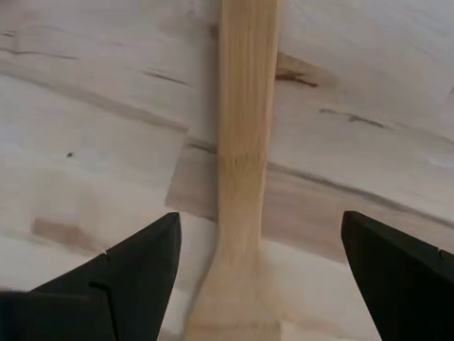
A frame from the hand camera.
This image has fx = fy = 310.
Query: I'm trying to aim at the slotted wooden spoon — tell me the sideways and up/down shift. Roughly is fine.
Result: Left by 1 centimeter; down by 9 centimeters
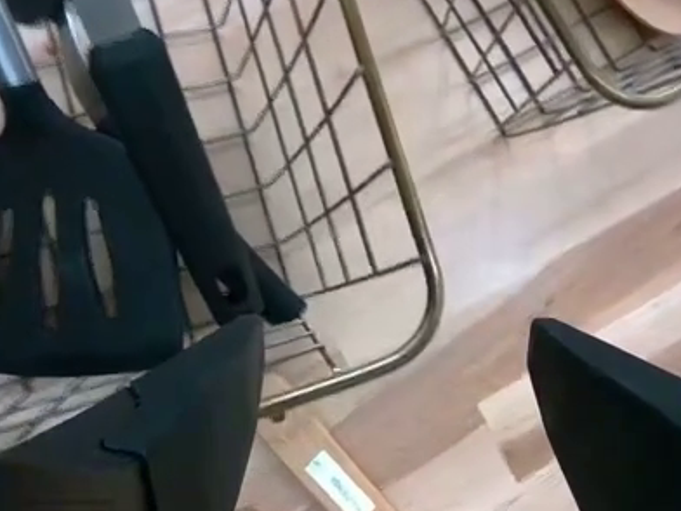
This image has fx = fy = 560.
Query: I'm trying to aim at the dark utensil handle seen at (129, 61) — tell me the sideways and up/down shift. Roughly is fine.
Result: Left by 8 centimeters; up by 5 centimeters
